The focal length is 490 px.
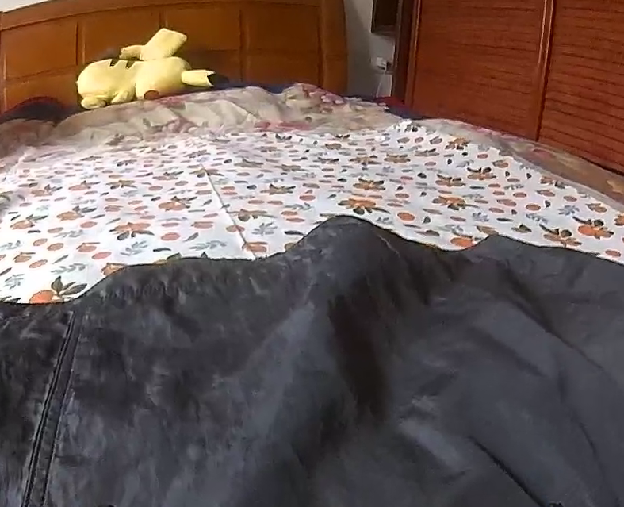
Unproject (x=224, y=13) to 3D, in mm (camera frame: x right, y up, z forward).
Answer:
(-350, 996, 1802)

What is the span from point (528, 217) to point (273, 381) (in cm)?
54.7

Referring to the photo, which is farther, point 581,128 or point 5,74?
point 5,74

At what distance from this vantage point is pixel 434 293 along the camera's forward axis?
0.27 m

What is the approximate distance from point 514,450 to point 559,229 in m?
0.52

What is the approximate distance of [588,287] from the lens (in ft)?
1.01

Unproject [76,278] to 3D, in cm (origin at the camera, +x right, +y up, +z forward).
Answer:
(-21.9, -1.4, 41.9)

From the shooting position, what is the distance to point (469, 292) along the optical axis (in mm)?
267

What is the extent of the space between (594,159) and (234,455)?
112.3 centimetres

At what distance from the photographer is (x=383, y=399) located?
0.17 m

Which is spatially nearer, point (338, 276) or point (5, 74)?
point (338, 276)

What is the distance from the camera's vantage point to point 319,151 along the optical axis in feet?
3.12

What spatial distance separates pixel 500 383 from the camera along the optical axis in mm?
170

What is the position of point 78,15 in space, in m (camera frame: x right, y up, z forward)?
(-0.895, 0.990, 1.601)

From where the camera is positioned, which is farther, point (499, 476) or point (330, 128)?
point (330, 128)

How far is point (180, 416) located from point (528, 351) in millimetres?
149

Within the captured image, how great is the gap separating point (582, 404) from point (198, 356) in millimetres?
177

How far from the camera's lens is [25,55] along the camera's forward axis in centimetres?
155.4

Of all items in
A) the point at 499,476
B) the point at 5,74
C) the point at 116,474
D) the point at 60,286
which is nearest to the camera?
the point at 499,476

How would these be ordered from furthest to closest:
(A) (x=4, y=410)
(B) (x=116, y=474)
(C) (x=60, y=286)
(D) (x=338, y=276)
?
(C) (x=60, y=286) → (D) (x=338, y=276) → (A) (x=4, y=410) → (B) (x=116, y=474)

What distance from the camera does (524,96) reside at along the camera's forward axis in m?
1.20

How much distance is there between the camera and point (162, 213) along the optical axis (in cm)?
60.5

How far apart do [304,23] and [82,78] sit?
36.36 inches
